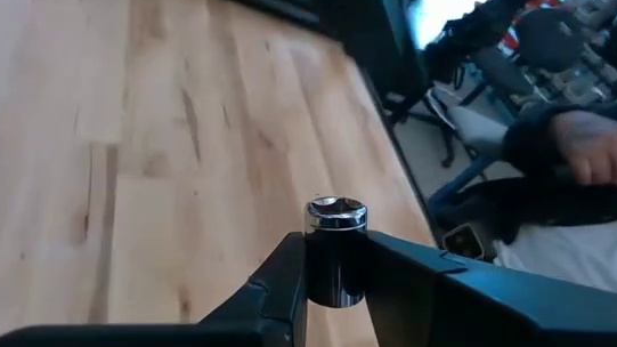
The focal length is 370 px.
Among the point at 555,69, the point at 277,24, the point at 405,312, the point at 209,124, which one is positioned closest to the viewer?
the point at 405,312

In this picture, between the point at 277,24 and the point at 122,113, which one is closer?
the point at 122,113

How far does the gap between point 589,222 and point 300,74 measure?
0.55 m

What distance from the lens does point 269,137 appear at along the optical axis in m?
0.42

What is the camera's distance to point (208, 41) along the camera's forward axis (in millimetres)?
475

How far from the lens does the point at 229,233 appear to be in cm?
32.1

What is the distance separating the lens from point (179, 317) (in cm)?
25.8

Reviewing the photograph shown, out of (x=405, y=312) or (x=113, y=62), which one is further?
(x=113, y=62)

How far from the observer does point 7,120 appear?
28.0 centimetres

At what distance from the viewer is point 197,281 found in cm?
28.1

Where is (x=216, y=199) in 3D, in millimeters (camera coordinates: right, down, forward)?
(-84, 24, 335)

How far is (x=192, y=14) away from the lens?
49.5 cm

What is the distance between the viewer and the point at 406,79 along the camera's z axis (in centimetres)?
18.3

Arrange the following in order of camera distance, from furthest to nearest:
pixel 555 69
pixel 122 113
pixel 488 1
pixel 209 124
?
pixel 555 69, pixel 488 1, pixel 209 124, pixel 122 113

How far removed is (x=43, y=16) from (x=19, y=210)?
0.727ft

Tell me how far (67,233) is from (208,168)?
5.15 inches

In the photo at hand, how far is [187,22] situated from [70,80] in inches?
7.58

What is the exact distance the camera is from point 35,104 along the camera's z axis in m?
0.30

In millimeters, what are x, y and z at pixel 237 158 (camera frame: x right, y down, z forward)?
(-73, -16, 380)

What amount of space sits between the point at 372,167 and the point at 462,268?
16.99 inches

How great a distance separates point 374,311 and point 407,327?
0.02 m

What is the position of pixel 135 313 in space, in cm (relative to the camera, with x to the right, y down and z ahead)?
(-11.8, 9.5, 24.5)

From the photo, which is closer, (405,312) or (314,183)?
(405,312)
